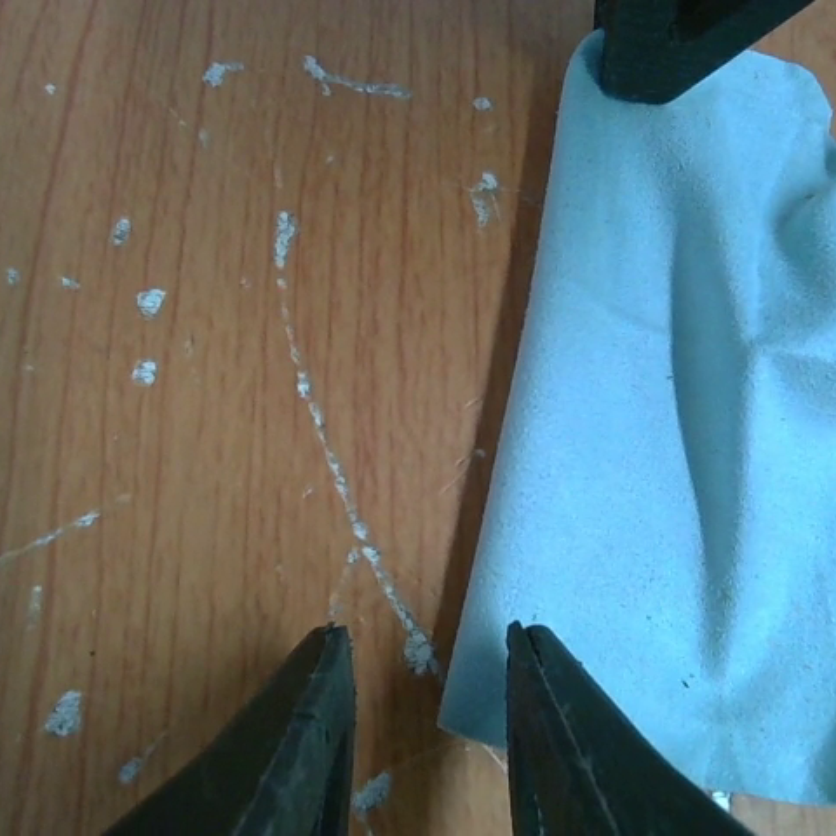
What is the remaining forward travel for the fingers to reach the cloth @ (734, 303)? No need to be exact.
The fingertips would draw level with the cloth @ (734, 303) after a forward move of 2 in.

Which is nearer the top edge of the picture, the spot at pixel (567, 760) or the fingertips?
The fingertips are closer to the top edge than the spot at pixel (567, 760).

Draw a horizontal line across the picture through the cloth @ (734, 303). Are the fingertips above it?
No.

